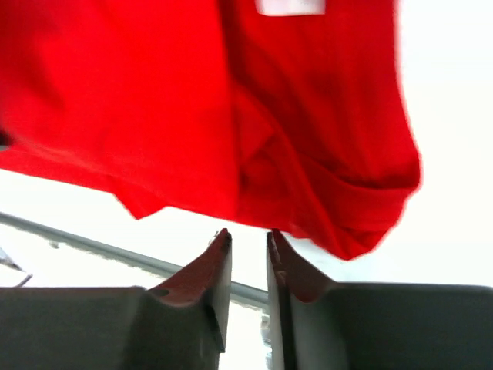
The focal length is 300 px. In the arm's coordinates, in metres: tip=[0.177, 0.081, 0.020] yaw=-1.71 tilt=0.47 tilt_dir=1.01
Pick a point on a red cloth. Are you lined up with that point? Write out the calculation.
Red cloth: at (228, 112)
Going straight down, the gripper lands at: (266, 202)
Error right in the image: about -0.018 m
Error up in the image: about 0.052 m
Image right, in the arm's axes = (cos(yaw), sin(yaw)) = (cos(-1.71), sin(-1.71)) = (-0.139, -0.990)
Image up, in the arm's axes = (-sin(yaw), cos(yaw)) = (0.990, -0.139)
Move = error right * image right + error up * image up = -0.018 * (-0.139, -0.990) + 0.052 * (0.990, -0.139) = (0.054, 0.011) m
Target = tip + move = (0.177, 0.081) + (0.054, 0.011) = (0.231, 0.092) m
Distance to move = sqrt(0.054^2 + 0.011^2) = 0.055 m
Lined up (within 0.02 m)? 0.055 >= 0.02, so no
